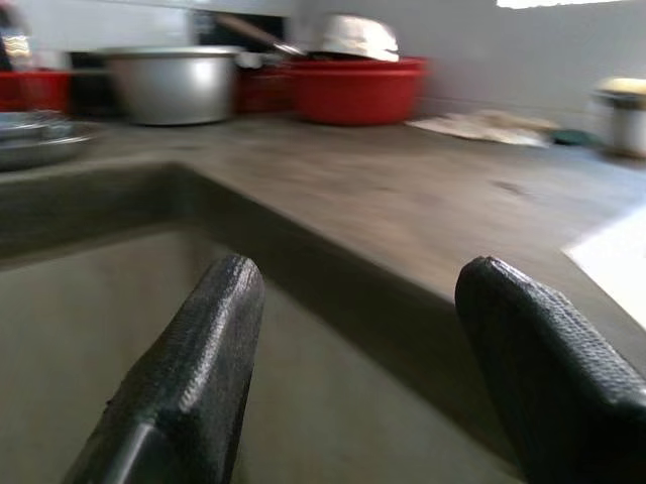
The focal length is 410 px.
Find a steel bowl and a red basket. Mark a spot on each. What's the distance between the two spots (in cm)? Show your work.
Steel bowl: at (348, 34), depth ≈ 70.5 cm
Red basket: at (50, 93), depth ≈ 68.5 cm
Gap in the image plane ≈ 51.0 cm
Depth gap = 70.5 - 68.5 = 2.0 cm
Total distance = √(gap in the image plane² + depth gap²) = √(51.0² + 2.0²) = 51.0 cm
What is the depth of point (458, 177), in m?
0.409
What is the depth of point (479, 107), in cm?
78.2
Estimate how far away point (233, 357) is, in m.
0.071
